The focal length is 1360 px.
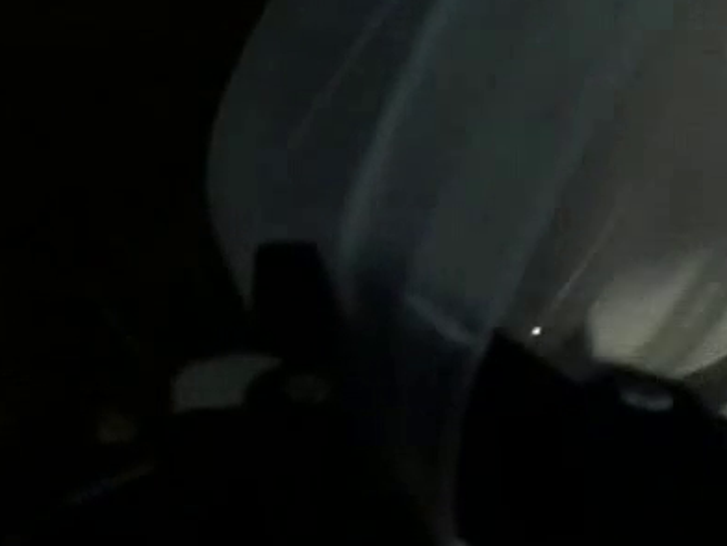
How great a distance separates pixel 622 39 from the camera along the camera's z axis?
0.145 meters

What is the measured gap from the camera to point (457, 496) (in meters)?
0.139

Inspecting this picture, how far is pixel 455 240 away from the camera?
0.486ft

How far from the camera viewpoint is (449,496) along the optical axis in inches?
5.48

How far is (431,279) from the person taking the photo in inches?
5.87

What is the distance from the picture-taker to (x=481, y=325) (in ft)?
0.478

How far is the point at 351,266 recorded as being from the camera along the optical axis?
15.7cm
